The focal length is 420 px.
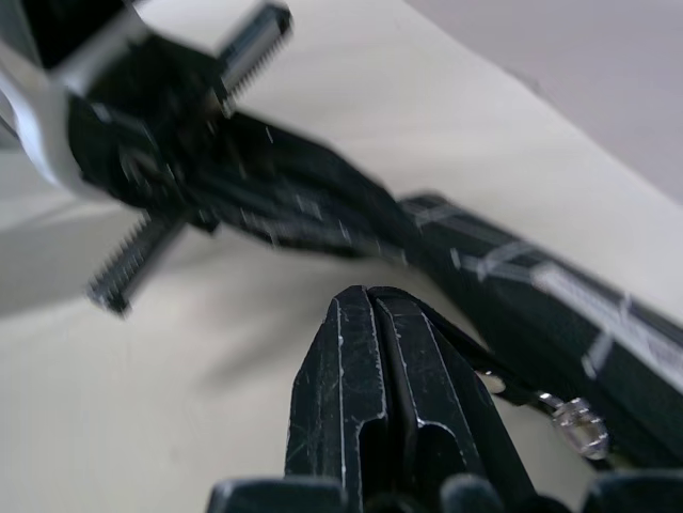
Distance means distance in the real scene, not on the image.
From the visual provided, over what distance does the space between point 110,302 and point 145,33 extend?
8.5 centimetres

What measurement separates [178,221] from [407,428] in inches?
4.62

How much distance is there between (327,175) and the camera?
0.442 ft

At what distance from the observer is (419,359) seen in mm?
67

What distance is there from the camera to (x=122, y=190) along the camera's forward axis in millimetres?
140

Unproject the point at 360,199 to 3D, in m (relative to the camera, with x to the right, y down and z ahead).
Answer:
(0.007, -0.018, 0.132)

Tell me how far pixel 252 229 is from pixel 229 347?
0.062 meters

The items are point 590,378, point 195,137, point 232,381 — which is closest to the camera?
point 590,378

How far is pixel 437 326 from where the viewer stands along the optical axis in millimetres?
87

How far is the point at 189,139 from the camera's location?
0.132 meters

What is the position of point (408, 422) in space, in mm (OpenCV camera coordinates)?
(10, 23, 59)

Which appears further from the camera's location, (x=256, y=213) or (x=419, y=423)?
(x=256, y=213)

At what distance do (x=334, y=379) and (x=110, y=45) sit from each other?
12.0 cm

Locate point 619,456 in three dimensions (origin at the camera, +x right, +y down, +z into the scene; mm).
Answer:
(63, 44, 92)

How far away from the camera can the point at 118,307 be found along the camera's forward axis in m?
0.139

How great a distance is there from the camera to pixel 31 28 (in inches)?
4.22

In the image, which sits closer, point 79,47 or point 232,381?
point 79,47

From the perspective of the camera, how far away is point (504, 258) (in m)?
0.140

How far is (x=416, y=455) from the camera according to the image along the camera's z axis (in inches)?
2.34

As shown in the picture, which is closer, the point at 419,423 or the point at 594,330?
the point at 419,423

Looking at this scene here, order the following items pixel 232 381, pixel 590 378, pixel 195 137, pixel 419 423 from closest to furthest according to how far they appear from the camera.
pixel 419 423 < pixel 590 378 < pixel 195 137 < pixel 232 381

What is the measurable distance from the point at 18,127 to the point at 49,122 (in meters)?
0.013
